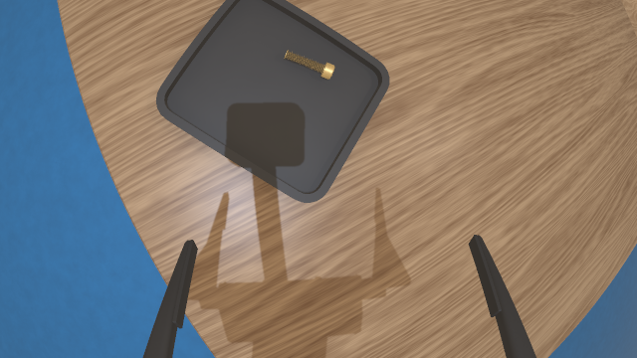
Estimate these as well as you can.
Euclidean distance the bolt seen at (313, 65) to the tray seen at (275, 94)	0.038 metres
Euclidean distance the spot at pixel (125, 131) to the spot at pixel (479, 96)	0.323 metres
Euclidean distance the spot at pixel (439, 8) to the spot at pixel (112, 28)	0.307 metres
